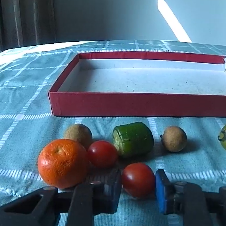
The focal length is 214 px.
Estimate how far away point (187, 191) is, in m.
0.092
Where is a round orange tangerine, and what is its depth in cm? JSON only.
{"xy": [63, 163], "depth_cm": 15.4}
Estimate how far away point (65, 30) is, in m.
1.224
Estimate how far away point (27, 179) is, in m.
0.169
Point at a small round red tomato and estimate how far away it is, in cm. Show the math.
Location: (137, 179)
Endpoints: (138, 162), (138, 198)
Span in pixels = 198 − 162 = 36 px
Physical span ≈ 2.7 cm
Depth = focal length × physical span / span in pixels = 214 × 2.7 / 36 = 16.1 cm
